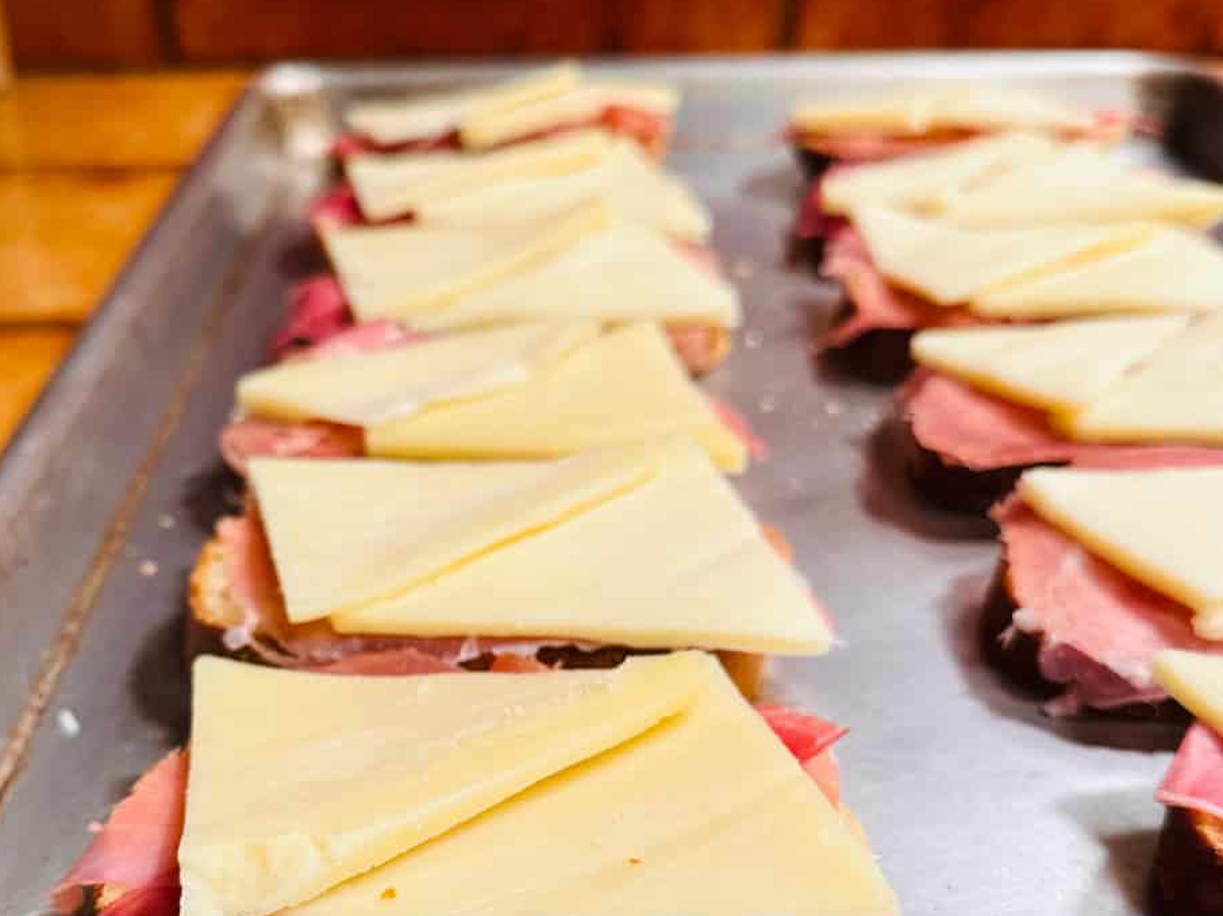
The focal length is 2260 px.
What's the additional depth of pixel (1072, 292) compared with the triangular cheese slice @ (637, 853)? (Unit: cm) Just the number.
21.6

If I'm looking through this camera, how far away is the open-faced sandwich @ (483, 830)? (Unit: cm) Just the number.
33.9

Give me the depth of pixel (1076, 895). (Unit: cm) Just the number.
37.5

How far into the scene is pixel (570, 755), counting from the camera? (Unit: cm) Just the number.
34.5

